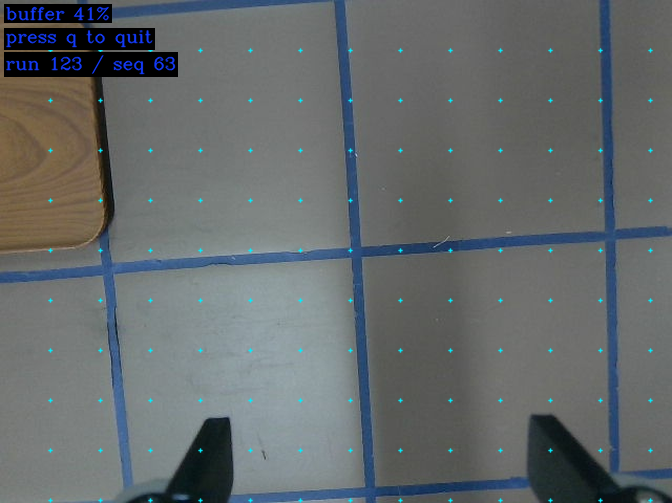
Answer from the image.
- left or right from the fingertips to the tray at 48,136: left
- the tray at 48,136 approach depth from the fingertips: 31.6 cm
